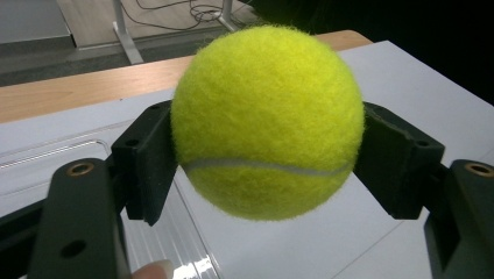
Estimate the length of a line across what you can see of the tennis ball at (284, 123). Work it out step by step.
Actual span ≈ 6.7 cm
Endpoints: (171, 123), (362, 123)
Apparent span = 362 − 171 = 191 px
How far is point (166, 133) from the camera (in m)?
0.093
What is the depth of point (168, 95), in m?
0.345
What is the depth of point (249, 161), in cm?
7.6
